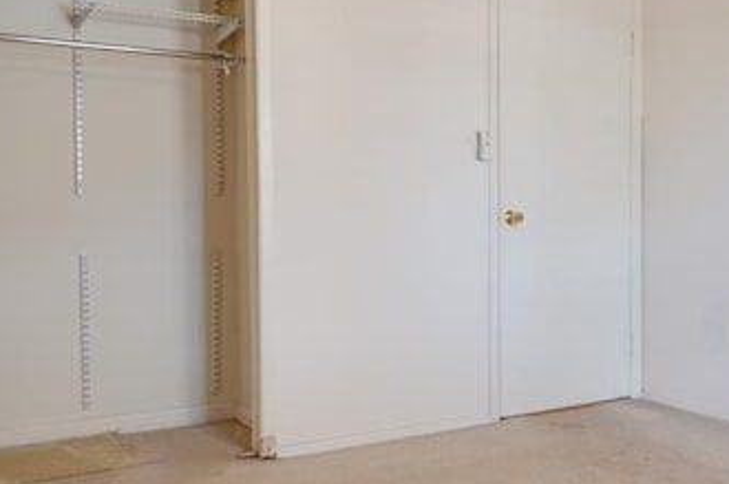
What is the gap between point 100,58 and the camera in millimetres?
3711

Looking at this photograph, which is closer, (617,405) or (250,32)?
(250,32)

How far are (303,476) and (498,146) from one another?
1704 millimetres

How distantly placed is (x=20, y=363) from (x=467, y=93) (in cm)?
224

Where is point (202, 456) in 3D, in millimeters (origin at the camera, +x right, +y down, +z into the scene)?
(-650, 870, 3421)

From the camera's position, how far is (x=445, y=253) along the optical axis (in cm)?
369

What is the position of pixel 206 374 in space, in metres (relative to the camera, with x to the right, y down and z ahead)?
(-0.74, 0.63, 3.98)

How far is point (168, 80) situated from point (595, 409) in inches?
102

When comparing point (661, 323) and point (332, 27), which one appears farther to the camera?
point (661, 323)

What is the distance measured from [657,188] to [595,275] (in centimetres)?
56

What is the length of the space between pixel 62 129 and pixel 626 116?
2.71 meters

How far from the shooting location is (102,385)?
3754 millimetres

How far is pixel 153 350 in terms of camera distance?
3.86m

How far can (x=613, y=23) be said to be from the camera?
4.10 m

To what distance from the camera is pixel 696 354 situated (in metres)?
3.95

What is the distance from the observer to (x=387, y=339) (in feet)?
11.8

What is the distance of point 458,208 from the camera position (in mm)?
3708

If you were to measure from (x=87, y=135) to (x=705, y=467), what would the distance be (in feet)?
9.62

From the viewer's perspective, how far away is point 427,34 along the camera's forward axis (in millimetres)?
3607

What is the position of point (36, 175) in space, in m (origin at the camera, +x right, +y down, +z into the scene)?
(-1.38, -0.28, 3.61)

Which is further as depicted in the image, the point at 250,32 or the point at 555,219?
the point at 555,219
